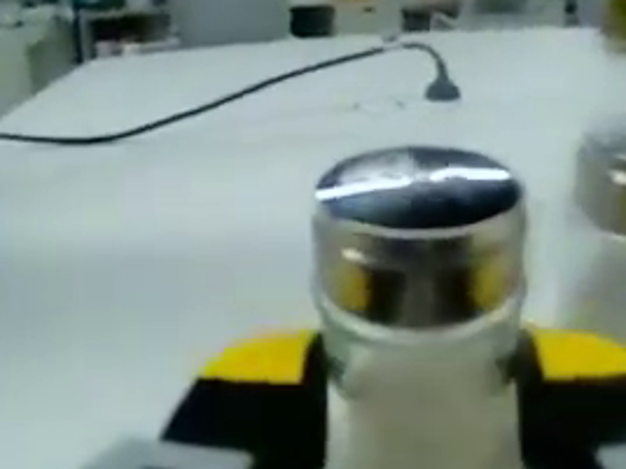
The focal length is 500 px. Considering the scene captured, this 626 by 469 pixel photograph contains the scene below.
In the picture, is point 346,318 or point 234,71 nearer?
point 346,318

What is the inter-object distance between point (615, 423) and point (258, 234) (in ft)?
0.71

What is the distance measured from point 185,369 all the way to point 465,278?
127 mm

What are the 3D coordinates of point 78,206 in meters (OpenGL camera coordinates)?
(-0.163, 0.010, -0.311)

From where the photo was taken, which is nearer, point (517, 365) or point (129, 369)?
point (517, 365)

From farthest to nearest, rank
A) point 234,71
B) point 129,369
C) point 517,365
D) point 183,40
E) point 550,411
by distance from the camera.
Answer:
point 183,40, point 234,71, point 129,369, point 517,365, point 550,411

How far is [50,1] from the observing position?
416.4 cm

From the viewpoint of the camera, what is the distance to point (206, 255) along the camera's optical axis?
9.82 inches

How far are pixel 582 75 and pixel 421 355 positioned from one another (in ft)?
2.09

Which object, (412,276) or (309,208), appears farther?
(309,208)

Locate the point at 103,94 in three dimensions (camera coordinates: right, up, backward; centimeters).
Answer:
(-30.4, 17.7, -63.0)

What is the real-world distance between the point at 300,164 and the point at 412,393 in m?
0.27

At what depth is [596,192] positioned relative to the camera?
0.11 meters

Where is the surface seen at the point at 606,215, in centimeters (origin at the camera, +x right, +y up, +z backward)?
(7.3, 0.2, -10.8)

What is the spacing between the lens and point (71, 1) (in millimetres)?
3137

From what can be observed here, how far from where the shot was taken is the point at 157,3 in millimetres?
4563

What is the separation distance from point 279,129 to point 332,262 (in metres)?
0.36

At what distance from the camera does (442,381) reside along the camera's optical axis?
98 mm

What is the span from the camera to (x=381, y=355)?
0.09 metres

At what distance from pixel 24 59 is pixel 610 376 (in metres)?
3.78

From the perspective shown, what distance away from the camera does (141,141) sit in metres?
0.43

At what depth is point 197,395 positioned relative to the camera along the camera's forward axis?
9.5 centimetres

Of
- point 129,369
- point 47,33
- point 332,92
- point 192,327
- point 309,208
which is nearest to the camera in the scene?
point 129,369
